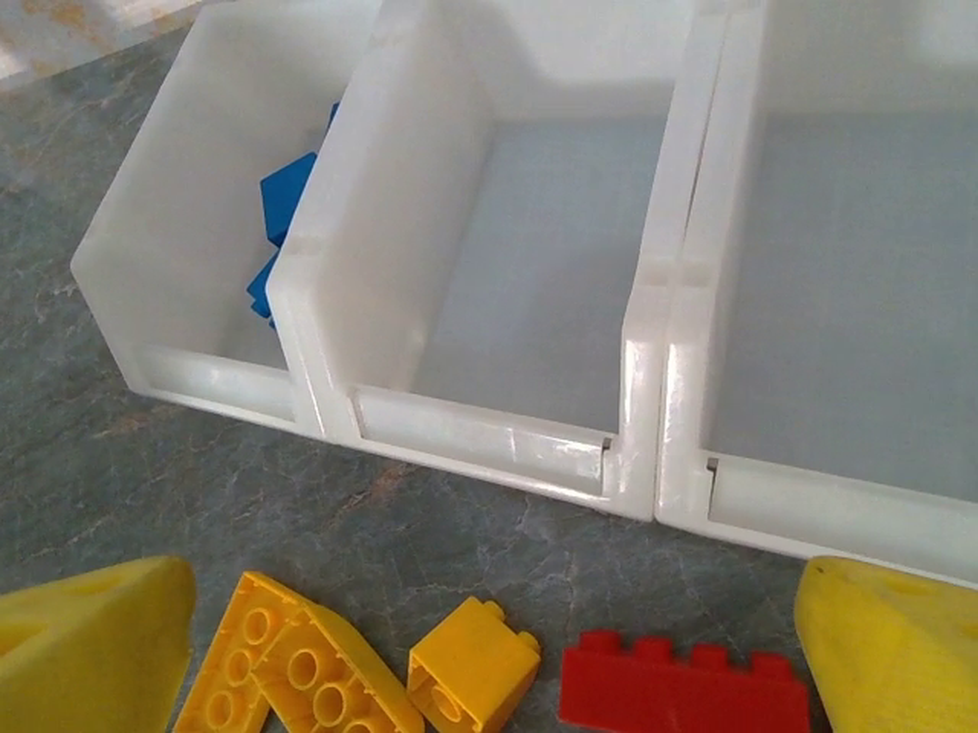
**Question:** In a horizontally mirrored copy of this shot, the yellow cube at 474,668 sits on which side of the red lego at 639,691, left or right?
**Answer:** right

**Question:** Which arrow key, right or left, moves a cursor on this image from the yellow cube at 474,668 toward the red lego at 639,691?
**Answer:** right

